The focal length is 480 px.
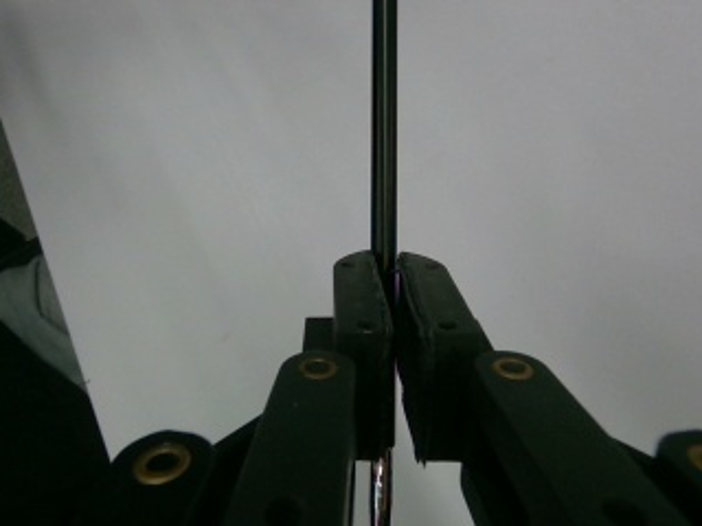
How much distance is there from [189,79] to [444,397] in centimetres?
26.3

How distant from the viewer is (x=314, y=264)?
0.758 feet

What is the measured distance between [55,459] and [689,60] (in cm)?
41.7

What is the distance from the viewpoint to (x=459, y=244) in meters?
0.224

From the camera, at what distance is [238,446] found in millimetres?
63

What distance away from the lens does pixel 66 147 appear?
274mm

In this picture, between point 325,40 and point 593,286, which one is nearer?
point 593,286

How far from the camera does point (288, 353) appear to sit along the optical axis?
21.9 cm

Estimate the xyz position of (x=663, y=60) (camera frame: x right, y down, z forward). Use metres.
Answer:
(0.155, -0.100, 0.237)

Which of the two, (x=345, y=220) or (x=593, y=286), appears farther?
(x=345, y=220)

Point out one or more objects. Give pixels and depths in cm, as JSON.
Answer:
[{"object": "rod", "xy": [382, 121], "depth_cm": 8.7}]

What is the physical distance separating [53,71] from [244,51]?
0.411ft

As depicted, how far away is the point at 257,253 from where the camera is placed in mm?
237

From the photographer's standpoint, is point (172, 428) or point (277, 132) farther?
point (277, 132)

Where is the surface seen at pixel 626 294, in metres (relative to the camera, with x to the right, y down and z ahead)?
(0.119, 0.014, 0.206)

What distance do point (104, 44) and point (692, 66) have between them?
330 mm

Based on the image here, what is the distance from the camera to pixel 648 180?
220 mm

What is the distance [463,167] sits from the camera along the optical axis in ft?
0.772
